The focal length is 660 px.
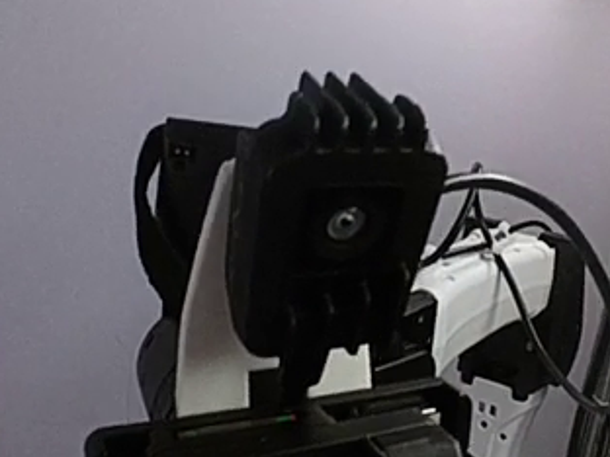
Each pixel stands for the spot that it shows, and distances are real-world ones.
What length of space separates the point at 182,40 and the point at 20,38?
164 mm

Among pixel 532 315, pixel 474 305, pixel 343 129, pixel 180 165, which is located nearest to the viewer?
pixel 343 129

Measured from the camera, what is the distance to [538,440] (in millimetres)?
771

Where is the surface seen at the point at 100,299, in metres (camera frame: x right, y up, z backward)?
(-0.213, -0.071, -0.664)

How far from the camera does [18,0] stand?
1.928ft

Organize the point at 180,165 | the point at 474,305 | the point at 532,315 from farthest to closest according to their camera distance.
the point at 532,315 > the point at 474,305 > the point at 180,165

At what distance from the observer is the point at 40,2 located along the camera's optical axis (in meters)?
0.590

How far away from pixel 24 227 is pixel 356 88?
0.598 meters

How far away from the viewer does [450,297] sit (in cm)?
35.2

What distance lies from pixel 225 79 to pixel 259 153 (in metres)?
0.537

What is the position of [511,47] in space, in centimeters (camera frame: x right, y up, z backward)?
(20.7, 18.8, -63.9)

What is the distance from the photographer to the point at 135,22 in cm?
60.4

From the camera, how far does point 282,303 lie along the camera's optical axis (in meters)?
0.125

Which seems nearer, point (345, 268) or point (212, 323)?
point (345, 268)

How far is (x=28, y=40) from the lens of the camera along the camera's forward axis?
0.598 metres

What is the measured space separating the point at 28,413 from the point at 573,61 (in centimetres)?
71.1

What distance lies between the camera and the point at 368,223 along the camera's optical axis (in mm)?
120

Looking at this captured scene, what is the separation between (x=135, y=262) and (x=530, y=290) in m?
0.402

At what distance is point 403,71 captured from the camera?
0.637 meters

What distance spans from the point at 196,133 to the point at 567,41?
0.561m

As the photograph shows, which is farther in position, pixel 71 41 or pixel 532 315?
pixel 71 41

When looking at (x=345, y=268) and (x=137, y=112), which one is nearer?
(x=345, y=268)

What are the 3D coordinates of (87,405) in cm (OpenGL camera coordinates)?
(-24.6, -18.9, -69.0)
